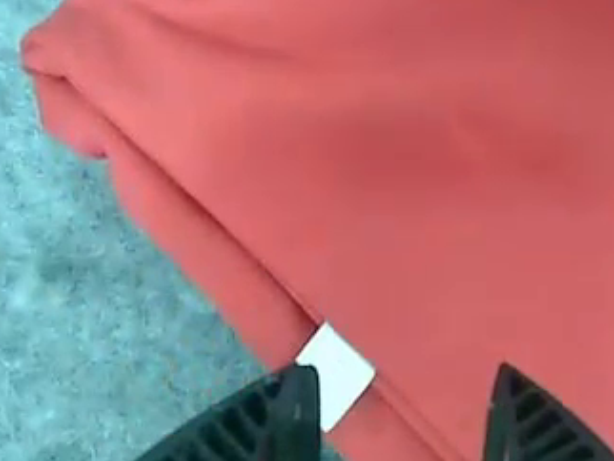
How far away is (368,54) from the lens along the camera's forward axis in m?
0.150

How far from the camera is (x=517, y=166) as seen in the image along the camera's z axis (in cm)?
16.0

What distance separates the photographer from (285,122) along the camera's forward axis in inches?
5.78

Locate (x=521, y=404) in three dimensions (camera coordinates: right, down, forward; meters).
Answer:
(0.031, 0.025, 0.123)

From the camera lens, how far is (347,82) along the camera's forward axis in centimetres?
14.9

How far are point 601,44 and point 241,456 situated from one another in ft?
0.328

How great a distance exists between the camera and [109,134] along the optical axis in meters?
0.145

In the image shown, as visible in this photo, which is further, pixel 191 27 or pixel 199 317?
pixel 199 317

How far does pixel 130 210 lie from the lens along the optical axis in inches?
5.94

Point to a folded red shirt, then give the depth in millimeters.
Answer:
[517,119], 158 millimeters

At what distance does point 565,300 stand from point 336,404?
0.160ft

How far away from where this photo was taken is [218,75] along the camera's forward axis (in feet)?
0.474

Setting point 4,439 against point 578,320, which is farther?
point 4,439

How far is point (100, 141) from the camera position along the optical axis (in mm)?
146

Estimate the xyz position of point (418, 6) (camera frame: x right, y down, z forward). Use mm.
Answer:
(20, -39, 151)

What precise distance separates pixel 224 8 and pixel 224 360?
0.110 m

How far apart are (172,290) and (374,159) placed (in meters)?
0.092

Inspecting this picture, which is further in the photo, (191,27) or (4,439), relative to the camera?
(4,439)
